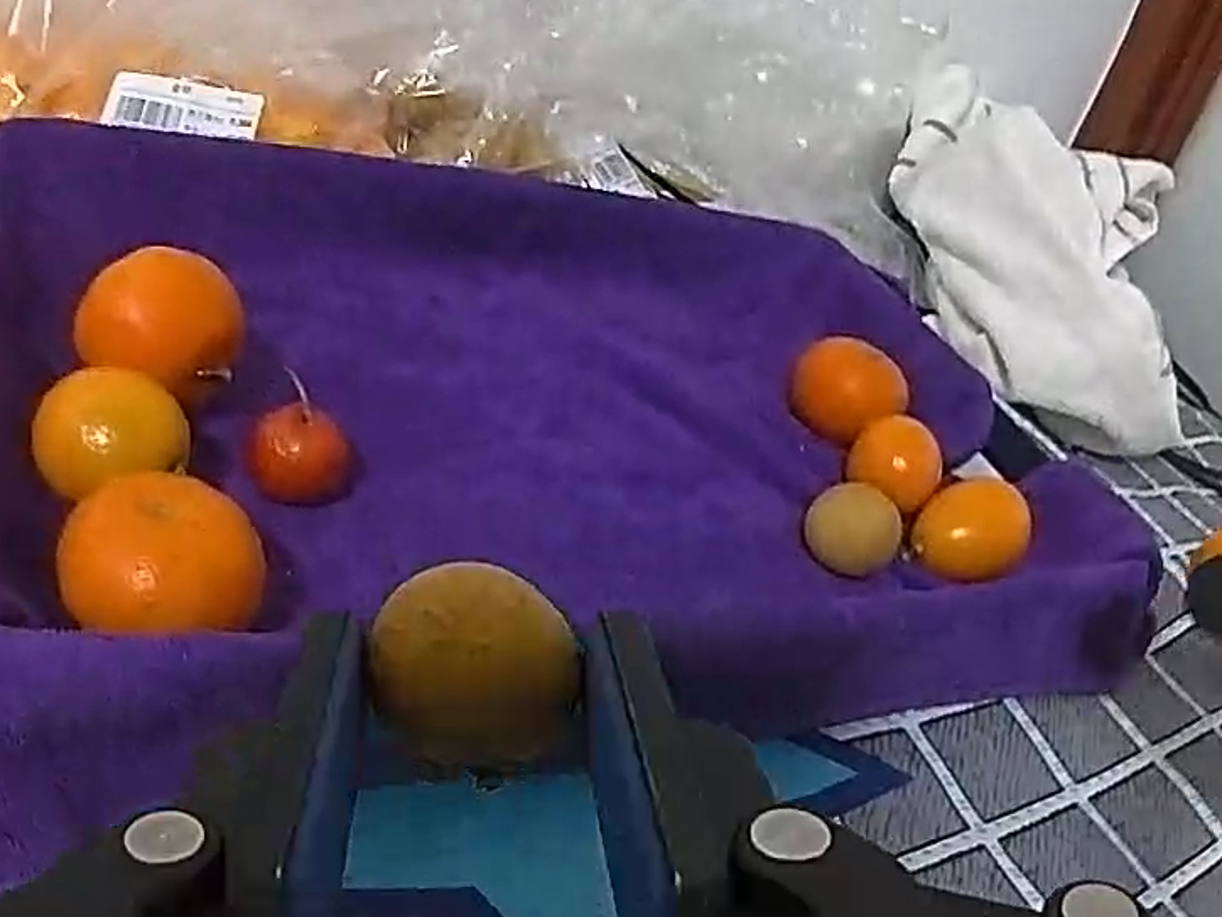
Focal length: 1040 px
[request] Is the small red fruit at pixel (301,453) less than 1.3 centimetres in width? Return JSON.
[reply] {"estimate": false}
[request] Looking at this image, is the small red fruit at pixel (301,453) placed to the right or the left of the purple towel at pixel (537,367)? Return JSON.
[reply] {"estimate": "left"}
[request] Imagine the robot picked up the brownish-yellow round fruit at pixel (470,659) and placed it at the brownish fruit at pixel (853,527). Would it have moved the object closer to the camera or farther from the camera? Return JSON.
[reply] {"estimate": "farther"}
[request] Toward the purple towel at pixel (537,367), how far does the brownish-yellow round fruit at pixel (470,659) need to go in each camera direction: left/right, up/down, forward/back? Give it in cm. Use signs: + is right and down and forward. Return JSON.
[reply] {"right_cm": 2.0, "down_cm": -3.5, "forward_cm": 21.4}
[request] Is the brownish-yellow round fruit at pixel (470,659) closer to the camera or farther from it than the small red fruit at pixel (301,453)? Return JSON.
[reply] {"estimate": "closer"}
